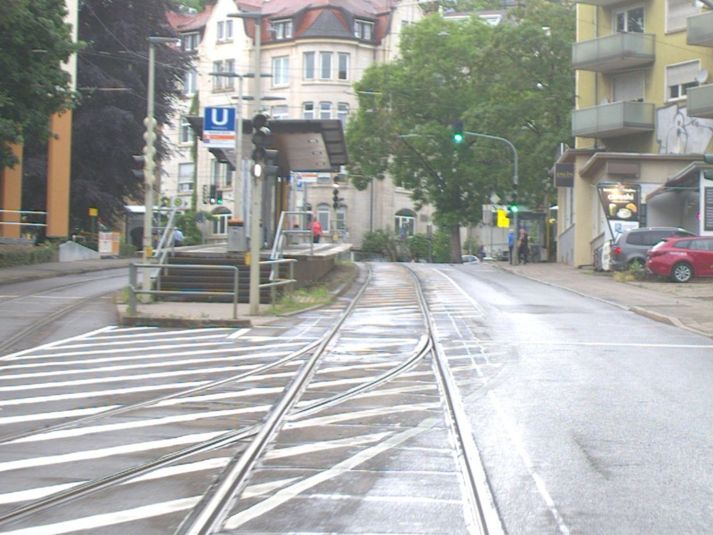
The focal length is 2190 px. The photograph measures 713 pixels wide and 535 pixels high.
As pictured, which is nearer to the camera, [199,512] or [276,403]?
[199,512]

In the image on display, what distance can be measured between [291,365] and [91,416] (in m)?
6.73

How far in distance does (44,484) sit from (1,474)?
0.42m

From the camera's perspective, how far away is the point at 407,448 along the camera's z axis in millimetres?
15452

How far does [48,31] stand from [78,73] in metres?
2.52

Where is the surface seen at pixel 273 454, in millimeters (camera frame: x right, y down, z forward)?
(-581, 1294, 15281)

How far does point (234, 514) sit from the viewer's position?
11956 mm

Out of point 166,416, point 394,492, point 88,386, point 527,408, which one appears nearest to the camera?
point 394,492

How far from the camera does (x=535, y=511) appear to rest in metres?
11.9

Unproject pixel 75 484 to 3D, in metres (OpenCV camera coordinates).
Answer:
(-1.65, 1.26, 12.90)

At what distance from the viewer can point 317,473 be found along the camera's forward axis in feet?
45.1

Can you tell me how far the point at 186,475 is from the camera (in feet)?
44.2

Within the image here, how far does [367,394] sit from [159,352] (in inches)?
262

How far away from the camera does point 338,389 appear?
68.4 feet

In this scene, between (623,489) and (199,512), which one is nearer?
(199,512)

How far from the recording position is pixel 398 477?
1378 centimetres

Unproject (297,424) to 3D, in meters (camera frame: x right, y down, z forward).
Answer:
(-0.46, 1.22, 17.06)

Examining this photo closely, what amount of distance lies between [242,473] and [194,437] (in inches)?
84.7

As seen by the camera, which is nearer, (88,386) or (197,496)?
(197,496)

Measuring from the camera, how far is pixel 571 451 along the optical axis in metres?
15.5

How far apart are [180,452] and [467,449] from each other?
211 centimetres

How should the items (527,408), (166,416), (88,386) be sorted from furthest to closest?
1. (88,386)
2. (527,408)
3. (166,416)

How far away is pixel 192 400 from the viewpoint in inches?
741
